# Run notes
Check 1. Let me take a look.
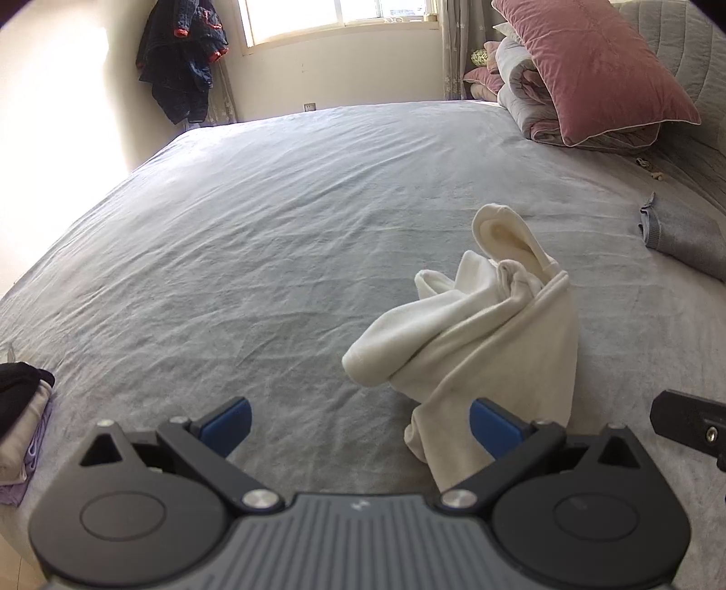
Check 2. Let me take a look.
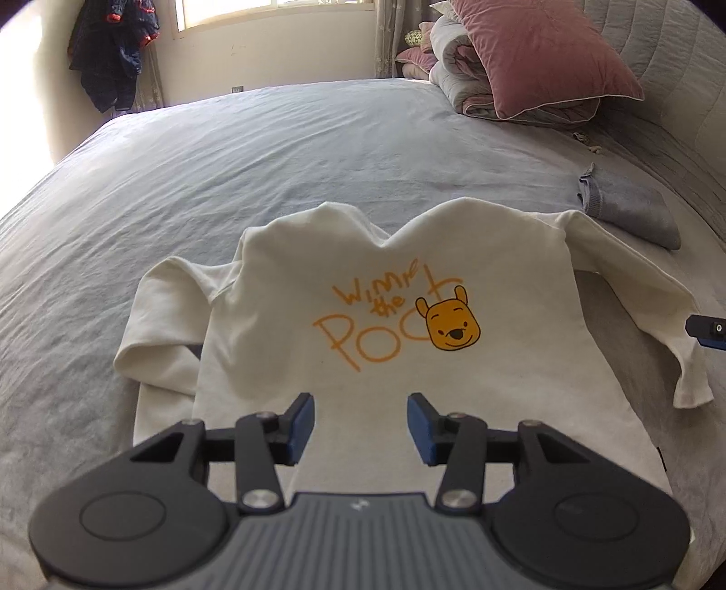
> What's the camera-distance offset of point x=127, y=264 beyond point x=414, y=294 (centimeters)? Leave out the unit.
7.0
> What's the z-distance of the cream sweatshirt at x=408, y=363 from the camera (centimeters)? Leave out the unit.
26.2
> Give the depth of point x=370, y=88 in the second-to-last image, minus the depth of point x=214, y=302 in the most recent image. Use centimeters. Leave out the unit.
176.0
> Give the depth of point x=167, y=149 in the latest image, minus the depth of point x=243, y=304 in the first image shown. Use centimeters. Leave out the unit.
26.9
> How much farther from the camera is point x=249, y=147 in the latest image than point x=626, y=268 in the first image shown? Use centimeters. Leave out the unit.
24.9
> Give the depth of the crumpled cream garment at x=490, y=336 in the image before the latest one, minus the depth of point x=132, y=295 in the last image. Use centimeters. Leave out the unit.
-12.2
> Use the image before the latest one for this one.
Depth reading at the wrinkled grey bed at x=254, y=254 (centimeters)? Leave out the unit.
47.5
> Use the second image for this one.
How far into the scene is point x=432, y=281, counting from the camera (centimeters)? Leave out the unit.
29.3
